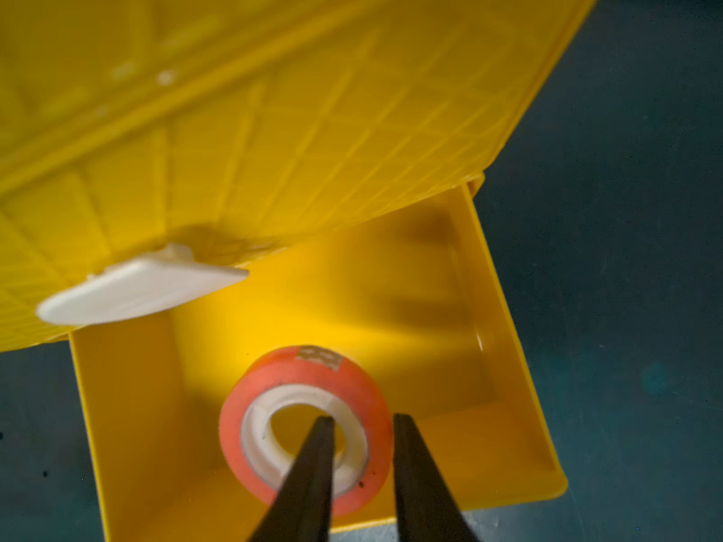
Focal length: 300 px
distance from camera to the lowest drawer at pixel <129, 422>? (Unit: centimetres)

14.7

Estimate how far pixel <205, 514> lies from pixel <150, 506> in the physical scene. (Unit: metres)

0.028

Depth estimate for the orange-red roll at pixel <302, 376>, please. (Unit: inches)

3.3

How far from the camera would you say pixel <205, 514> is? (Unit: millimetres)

145

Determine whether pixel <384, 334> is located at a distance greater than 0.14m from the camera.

yes

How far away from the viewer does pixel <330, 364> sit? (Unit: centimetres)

8.6

